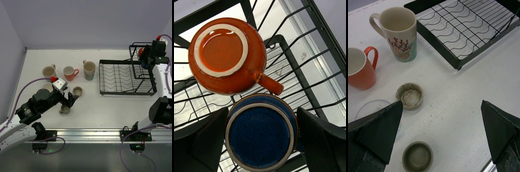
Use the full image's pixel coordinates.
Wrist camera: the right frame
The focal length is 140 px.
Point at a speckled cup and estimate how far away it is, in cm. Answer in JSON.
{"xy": [409, 96], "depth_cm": 40.1}
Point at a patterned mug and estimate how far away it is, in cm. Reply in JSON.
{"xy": [399, 32], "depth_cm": 33.5}
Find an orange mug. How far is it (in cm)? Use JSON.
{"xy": [353, 68], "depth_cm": 36.1}
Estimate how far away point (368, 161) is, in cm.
8.6
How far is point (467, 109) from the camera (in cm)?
41.1
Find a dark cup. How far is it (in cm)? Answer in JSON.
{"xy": [417, 157], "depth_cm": 33.3}
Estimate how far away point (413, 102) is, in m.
0.396
